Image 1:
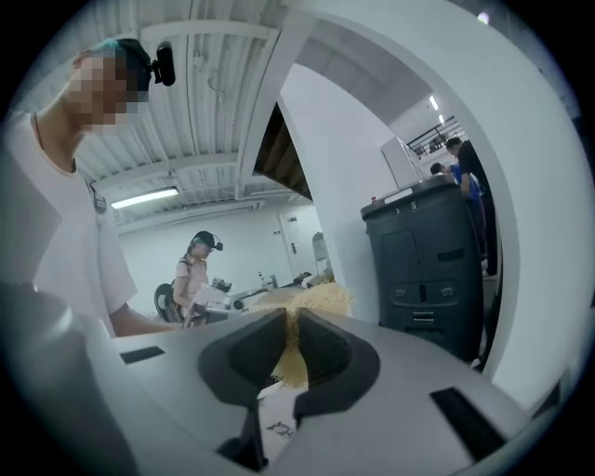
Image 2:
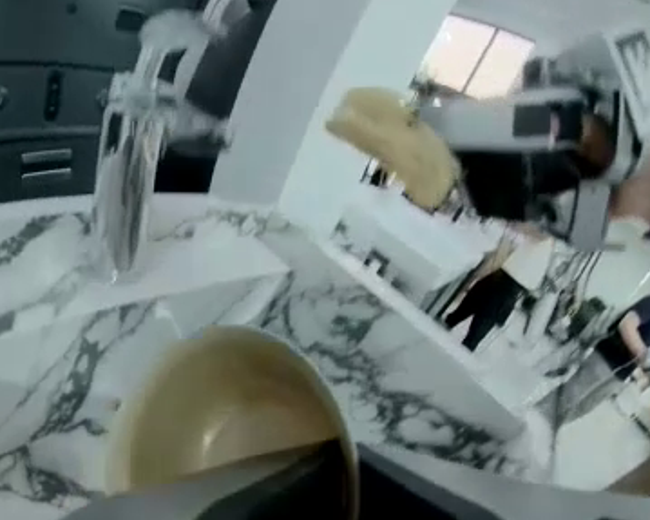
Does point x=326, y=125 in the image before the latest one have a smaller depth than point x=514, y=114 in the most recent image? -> No
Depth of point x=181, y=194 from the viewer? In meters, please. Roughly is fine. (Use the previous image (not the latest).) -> 2.3 m
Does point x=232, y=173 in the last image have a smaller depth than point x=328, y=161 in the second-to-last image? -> Yes
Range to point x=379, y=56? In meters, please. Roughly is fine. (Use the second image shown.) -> 0.4 m
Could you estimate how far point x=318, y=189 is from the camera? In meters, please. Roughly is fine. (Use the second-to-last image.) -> 0.9 m
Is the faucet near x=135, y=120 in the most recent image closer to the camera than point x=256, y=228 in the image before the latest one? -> Yes
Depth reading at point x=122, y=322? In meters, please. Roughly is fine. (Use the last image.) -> 0.2 m
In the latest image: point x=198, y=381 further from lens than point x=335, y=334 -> No
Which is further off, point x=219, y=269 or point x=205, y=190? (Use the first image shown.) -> Point x=219, y=269
